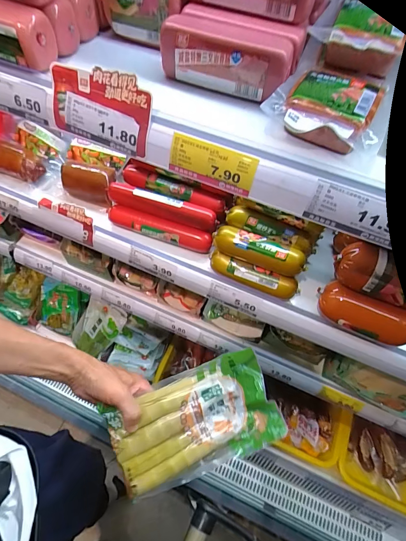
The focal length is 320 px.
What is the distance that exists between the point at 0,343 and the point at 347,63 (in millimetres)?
508

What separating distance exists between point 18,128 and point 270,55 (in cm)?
53.5

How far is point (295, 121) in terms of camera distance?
0.29 metres

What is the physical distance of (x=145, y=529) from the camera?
1.02m

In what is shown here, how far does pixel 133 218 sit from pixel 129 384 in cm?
26.3

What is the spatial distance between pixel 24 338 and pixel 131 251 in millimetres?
209

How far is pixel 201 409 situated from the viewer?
438 mm

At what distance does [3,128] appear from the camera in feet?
2.05

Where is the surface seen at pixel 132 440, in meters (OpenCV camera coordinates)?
(-0.096, 0.230, 0.429)

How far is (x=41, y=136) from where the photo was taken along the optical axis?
605mm

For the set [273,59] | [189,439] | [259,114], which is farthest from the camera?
[189,439]

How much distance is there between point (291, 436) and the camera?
86.2 cm

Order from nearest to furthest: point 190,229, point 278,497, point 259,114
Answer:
point 259,114
point 190,229
point 278,497

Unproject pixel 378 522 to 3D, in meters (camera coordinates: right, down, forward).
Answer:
(0.469, 0.674, 0.846)

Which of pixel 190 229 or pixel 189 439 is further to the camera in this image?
pixel 190 229

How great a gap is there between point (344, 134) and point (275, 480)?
3.168 ft

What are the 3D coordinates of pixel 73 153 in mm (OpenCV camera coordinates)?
(-240, -217, 588)

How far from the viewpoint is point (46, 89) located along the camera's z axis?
13.53 inches

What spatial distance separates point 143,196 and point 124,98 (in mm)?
207

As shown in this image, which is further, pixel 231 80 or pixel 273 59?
pixel 231 80

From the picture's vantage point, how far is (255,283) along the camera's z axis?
0.48m

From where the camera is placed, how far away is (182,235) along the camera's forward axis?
52.2cm

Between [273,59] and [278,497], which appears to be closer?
[273,59]
